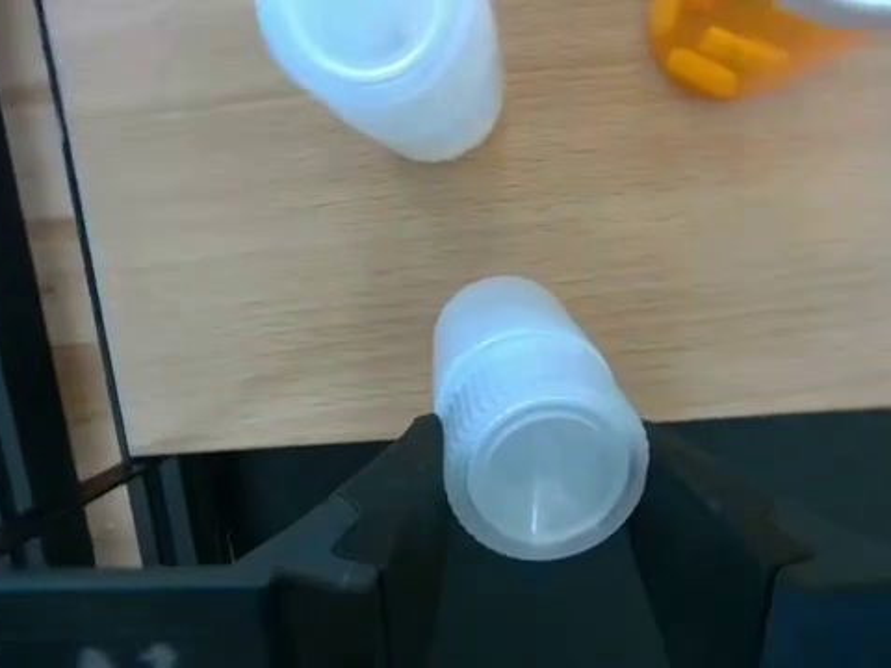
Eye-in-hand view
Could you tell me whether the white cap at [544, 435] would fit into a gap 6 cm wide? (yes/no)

yes

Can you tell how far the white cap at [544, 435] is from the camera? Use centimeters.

It's roughly 8.7 cm from the lens.

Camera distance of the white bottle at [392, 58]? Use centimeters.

About 8.3 cm from the camera.

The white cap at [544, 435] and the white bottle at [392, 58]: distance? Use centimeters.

5.7 cm or so.

